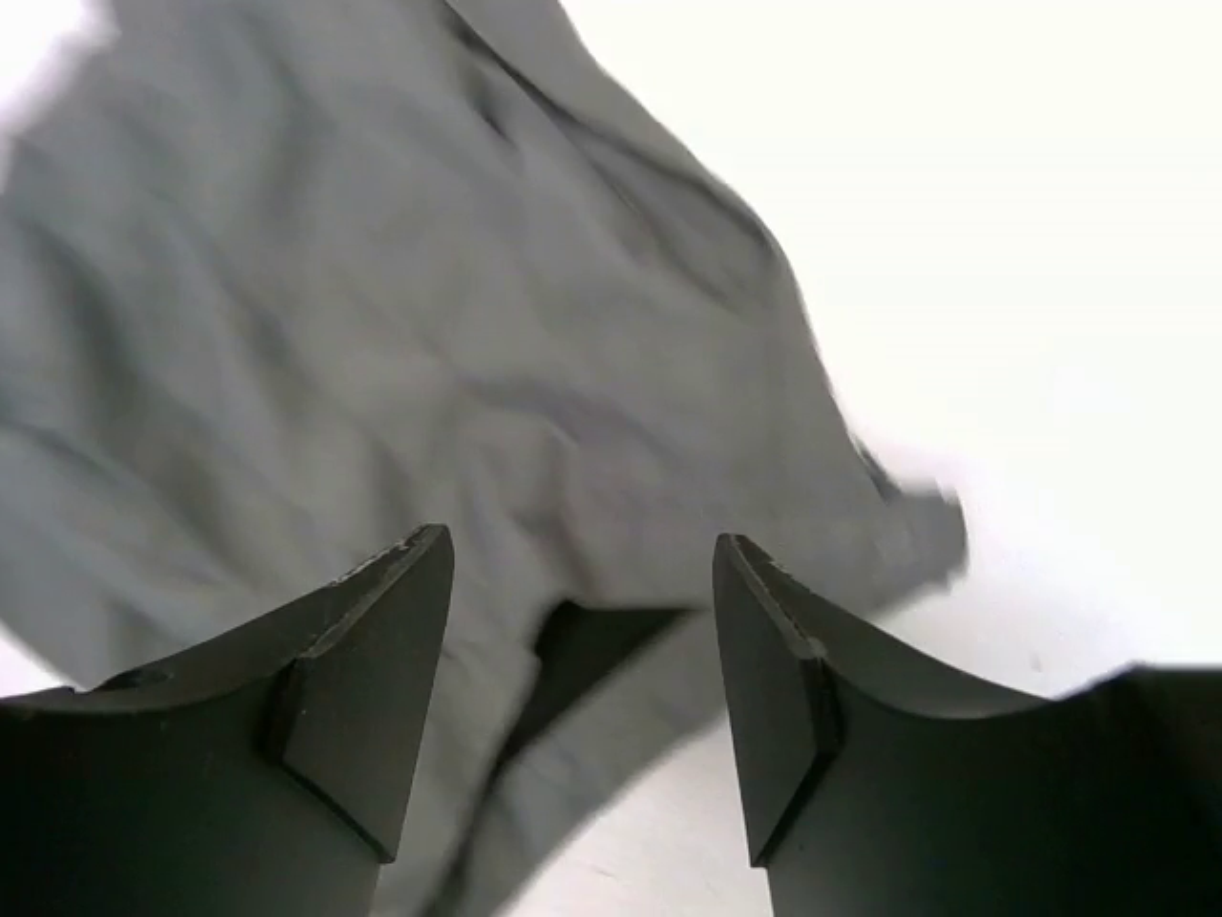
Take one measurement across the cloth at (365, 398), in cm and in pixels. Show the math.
Physical size ≈ 43.8 cm
Edges: (107, 48), (639, 769)
Size in the image = √((639 − 107)² + (769 − 48)²) = 896 px
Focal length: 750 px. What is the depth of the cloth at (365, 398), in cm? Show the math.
Distance = focal length × physical size / size in the image = 750 × 43.8 / 896 = 36.7 cm
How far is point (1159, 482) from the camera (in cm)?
28.9
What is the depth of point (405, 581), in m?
0.118
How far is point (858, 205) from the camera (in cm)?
30.4
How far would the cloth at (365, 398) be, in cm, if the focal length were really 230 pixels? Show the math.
Distance = focal length × physical size / size in the image = 230 × 43.8 / 896 = 11.2 cm
